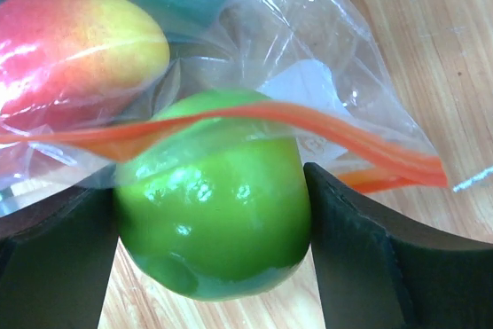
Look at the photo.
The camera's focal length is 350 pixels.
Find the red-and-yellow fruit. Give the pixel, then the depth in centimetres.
(56,48), 12.5 centimeters
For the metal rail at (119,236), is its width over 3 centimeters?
I don't see any metal rail in this image.
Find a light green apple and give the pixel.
(215,217)
